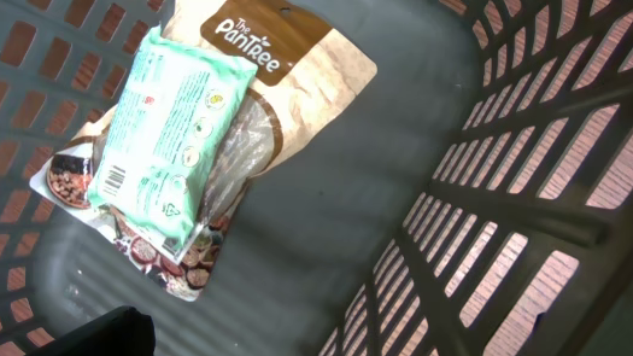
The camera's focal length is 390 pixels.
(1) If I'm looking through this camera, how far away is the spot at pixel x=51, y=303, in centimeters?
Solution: 36.8
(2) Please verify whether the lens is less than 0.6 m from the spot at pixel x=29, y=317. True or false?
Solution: true
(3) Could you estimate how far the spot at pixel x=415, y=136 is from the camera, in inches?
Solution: 11.3
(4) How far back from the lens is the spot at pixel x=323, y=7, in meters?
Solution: 0.289
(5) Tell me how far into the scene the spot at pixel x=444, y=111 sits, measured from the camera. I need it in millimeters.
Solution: 286
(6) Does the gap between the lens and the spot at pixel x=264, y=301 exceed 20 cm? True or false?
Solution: true
